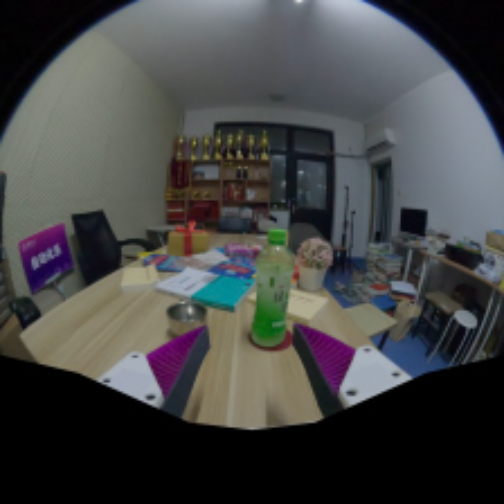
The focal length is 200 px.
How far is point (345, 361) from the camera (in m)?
0.094
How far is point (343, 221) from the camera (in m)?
3.315
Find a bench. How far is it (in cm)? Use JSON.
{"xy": [102, 322], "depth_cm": 34.0}
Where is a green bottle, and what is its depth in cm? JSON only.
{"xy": [273, 293], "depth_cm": 29.8}
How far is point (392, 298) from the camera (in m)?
1.428
